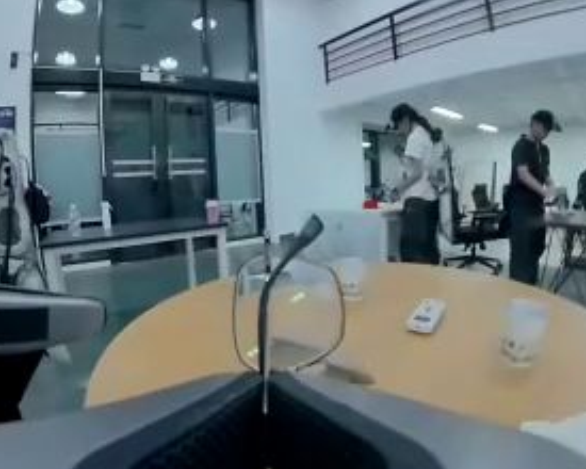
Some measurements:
<question>Would you say the spot at pixel (x=152, y=94) sits under 1.8 m away from the camera?</question>
<answer>Nope</answer>
<question>Say whether the spot at pixel (x=243, y=47) is located less than 8.3 m from the camera that shot this.</question>
<answer>Yep</answer>
<question>How much extra depth does the spot at pixel (x=356, y=88) have over the spot at pixel (x=118, y=180)? A rough figure will do.</question>
<answer>About 0.8 m</answer>
